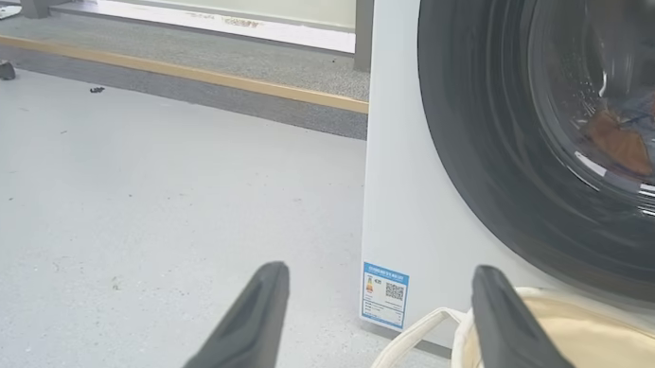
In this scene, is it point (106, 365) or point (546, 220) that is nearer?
point (546, 220)

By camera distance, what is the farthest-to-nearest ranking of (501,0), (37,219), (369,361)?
(37,219) → (369,361) → (501,0)

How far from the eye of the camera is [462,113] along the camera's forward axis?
1.454ft

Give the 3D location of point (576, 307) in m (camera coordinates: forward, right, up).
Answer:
(0.491, 0.283, -0.141)

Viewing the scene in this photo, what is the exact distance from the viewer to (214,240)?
0.968 metres

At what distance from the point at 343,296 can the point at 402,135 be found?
1.265 ft

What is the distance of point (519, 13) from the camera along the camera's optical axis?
1.373 feet

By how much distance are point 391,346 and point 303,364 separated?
224 mm

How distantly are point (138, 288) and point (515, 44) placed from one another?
731 mm

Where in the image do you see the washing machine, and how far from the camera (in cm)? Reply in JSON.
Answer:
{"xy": [403, 180], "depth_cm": 55.2}

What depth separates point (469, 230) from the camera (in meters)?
0.538

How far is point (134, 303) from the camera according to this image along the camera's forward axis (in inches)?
32.30

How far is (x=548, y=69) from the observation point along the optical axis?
43.6 centimetres

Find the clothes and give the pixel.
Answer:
(654, 129)

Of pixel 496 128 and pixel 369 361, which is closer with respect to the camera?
pixel 496 128

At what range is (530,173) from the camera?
17.49 inches

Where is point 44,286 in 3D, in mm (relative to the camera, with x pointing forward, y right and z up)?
(870, -496, -182)

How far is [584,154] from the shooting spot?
44.7cm

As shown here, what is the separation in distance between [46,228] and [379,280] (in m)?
0.740
